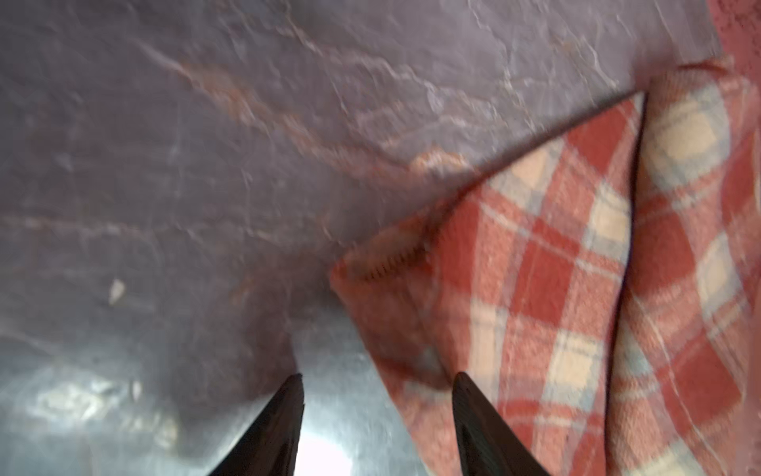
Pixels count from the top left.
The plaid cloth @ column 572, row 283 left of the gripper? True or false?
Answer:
false
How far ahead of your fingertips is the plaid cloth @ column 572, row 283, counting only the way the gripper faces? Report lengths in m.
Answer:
approximately 0.066m
